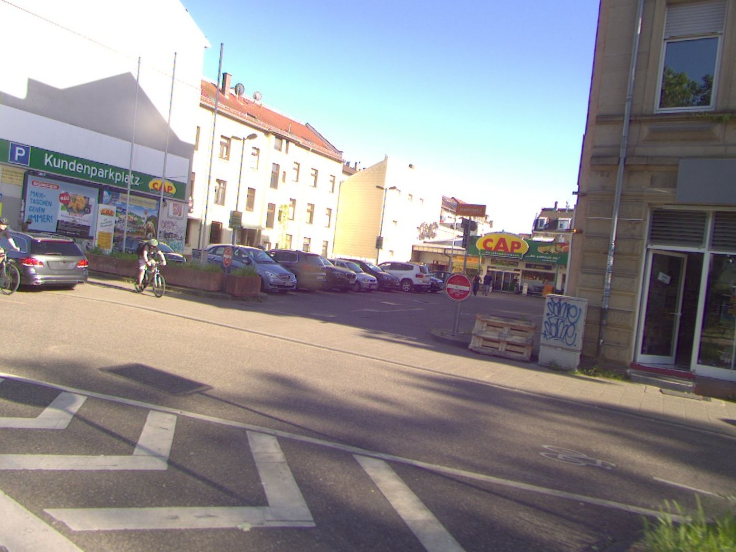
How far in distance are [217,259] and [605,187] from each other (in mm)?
14325

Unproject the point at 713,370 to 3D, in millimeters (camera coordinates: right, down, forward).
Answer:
(6353, 1676, 9492)

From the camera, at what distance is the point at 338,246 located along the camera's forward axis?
186ft

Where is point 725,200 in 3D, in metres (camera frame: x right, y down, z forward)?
(6.39, -1.30, 9.25)

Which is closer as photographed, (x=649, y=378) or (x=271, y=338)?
(x=649, y=378)

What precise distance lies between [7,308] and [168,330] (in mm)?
3268

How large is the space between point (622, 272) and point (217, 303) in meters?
10.9

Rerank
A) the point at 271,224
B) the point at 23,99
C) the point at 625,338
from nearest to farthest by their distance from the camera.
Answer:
the point at 625,338 → the point at 23,99 → the point at 271,224

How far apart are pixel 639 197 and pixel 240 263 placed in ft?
45.4

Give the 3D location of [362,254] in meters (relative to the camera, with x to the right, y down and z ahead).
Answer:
(-0.59, -2.18, 54.87)

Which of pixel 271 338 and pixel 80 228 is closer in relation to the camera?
pixel 271 338

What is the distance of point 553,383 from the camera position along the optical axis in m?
9.23

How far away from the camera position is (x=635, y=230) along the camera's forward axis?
32.9ft

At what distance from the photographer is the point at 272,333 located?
37.6 ft

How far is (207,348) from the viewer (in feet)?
29.1

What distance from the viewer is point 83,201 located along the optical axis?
91.4 feet

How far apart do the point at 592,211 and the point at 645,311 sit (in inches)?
85.0

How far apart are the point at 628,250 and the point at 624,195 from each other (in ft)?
3.44

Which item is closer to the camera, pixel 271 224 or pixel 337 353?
pixel 337 353

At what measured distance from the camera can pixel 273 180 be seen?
156 ft

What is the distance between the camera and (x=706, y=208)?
948cm

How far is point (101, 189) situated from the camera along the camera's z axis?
92.2 feet

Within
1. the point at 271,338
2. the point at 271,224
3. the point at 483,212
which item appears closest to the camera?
the point at 271,338
